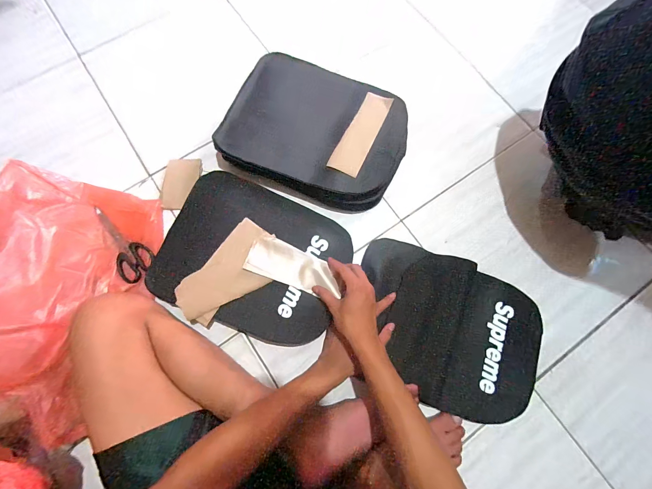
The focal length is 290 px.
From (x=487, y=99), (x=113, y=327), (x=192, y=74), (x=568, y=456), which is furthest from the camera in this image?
(x=192, y=74)

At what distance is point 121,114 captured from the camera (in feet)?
2.164

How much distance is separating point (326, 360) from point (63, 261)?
51.0cm

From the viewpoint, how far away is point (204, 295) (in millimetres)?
527

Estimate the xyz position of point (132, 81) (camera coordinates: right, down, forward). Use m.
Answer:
(-0.462, -0.391, 0.692)

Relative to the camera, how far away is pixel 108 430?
0.396 metres

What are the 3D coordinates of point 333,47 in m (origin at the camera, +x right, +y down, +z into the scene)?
(0.021, -0.527, 0.775)

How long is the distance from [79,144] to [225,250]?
47.1 centimetres

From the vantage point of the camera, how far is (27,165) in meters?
0.524

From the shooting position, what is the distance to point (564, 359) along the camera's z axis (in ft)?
1.849

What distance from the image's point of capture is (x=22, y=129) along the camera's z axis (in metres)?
0.672

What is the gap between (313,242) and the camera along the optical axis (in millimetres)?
571

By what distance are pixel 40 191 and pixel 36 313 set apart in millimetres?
229

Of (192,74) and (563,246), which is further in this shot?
(192,74)

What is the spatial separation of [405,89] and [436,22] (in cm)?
46.2

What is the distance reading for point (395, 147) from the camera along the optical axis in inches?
23.49

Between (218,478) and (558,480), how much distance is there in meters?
0.566

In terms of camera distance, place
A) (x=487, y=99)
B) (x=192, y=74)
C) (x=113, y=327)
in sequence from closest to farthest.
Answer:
(x=113, y=327), (x=487, y=99), (x=192, y=74)

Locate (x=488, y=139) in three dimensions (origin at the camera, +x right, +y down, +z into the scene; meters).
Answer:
(0.361, -0.234, 0.645)

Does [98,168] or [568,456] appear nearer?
[568,456]

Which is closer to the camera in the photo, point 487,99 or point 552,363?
point 552,363

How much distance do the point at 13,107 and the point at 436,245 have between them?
1.033m

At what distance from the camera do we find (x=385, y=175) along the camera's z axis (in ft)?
1.968
